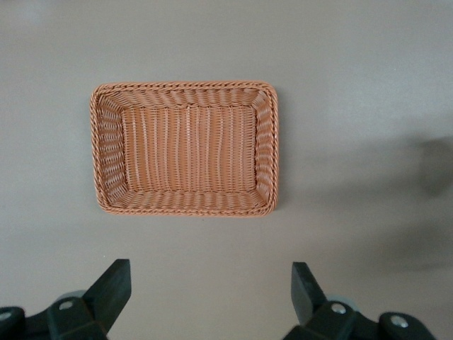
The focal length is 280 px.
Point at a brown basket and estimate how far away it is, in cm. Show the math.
Position in the image: (182, 148)
Edge pixels: (93, 148), (277, 148)
Apparent size = 277 - 93 = 184 px
Real size ≈ 34.4 cm
Depth = focal length × real size / apparent size = 280 × 34.4 / 184 = 52.3 cm
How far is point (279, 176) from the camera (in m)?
0.556
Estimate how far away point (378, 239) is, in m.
0.558
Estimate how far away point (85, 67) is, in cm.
55.5
